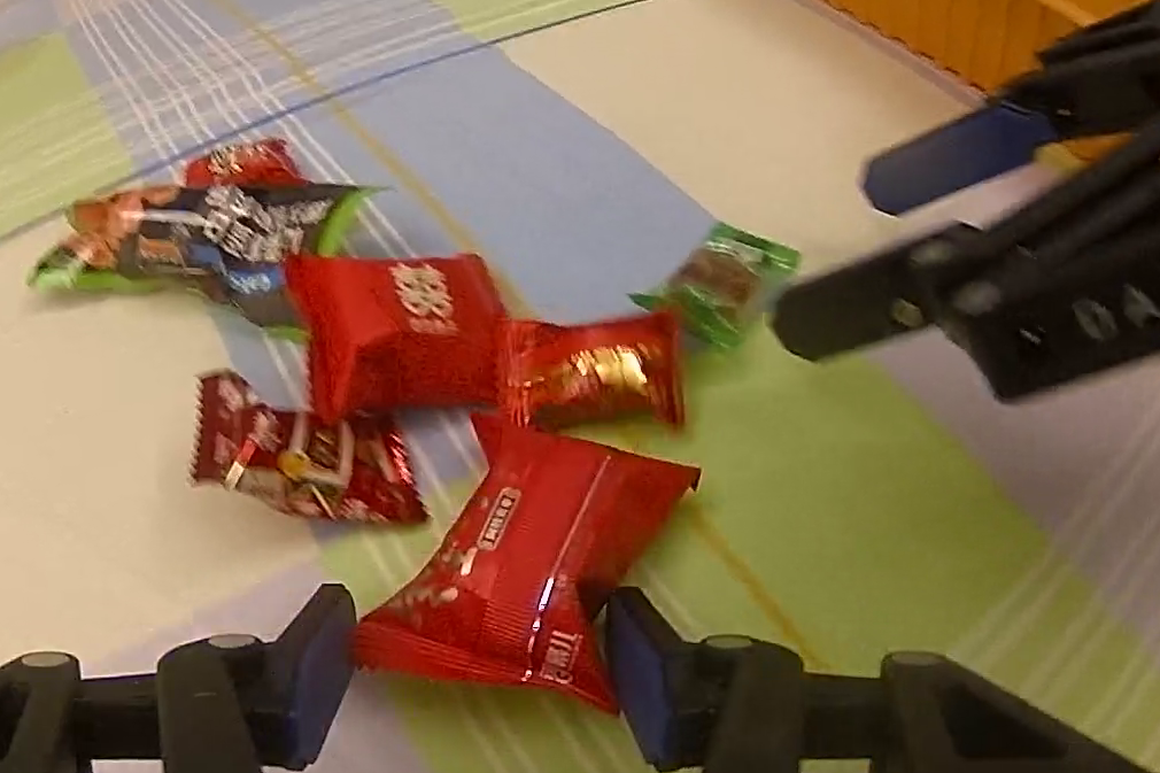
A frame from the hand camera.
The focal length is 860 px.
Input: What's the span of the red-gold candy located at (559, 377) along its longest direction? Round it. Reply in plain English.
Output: 4 cm.
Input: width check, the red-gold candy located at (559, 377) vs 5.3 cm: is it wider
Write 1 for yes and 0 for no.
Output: 0
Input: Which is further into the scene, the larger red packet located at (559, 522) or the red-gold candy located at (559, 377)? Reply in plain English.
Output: The farther one is the red-gold candy.
